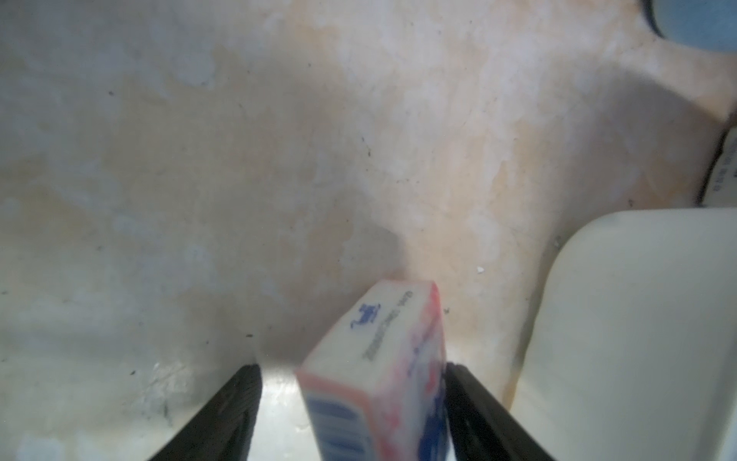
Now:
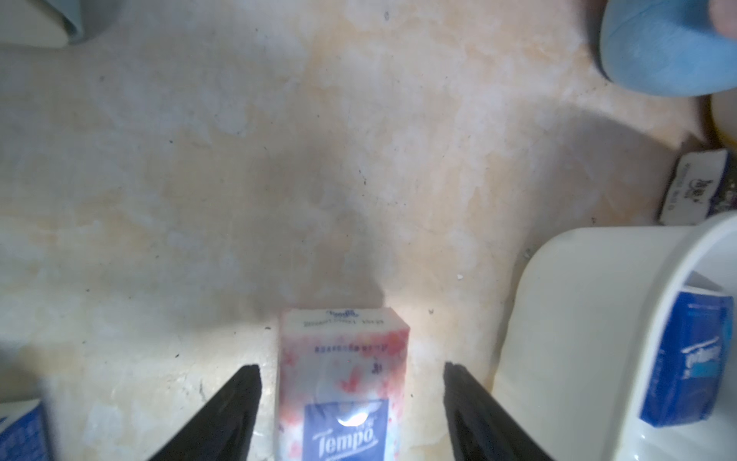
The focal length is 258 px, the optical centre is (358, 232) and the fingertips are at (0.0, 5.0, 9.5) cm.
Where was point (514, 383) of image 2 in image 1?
[544, 394]
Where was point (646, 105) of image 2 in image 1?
[696, 67]
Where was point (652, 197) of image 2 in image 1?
[695, 177]
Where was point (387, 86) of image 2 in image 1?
[398, 29]
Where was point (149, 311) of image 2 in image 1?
[92, 318]
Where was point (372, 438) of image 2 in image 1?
out of view
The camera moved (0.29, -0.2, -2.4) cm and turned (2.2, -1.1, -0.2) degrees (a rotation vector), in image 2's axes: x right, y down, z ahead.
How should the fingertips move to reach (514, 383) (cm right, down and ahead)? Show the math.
Same point in image 1: (544, 394)
Lens distortion: small
Corrected for the turn = (544, 394) rotated by (-2.2, 1.1, 0.2) degrees = (556, 411)
Parallax in x = 556 − 514 = 42 px
Pixels from centre = 556 − 358 = 198 px
Depth = (focal length × move right − pixels from centre × move ahead) / parallax = (258 × 0.29 − 198 × (-2.4)) / 42 = (74.82 − (-475.2)) / 42 = 550.02 / 42 = 13.1 cm
Right of the camera ≈ 8.0 cm
Down from the camera ≈ 7.2 cm
Offset = (right, down, depth) − fingertips = (8.0, 7.2, 13.1) − (0.0, 5.0, 9.5) = (8.0, 2.2, 3.6) cm
Between the fingers? no
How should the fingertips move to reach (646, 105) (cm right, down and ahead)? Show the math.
Same point in image 1: (696, 67)
Lens distortion: small
Corrected for the turn = (696, 67) rotated by (-2.2, 1.1, 0.2) degrees = (702, 78)
Parallax in x = 702 − 646 = 56 px
Pixels from centre = 702 − 358 = 344 px
Depth = (focal length × move right − pixels from centre × move ahead) / parallax = (258 × 0.29 − 344 × (-2.4)) / 56 = (74.82 − (-825.6)) / 56 = 900.42 / 56 = 16.1 cm
Right of the camera ≈ 18.1 cm
Down from the camera ≈ -7.5 cm
Offset = (right, down, depth) − fingertips = (18.1, -7.5, 16.1) − (0.0, 5.0, 9.5) = (18.1, -12.5, 6.6) cm
Between the fingers? no
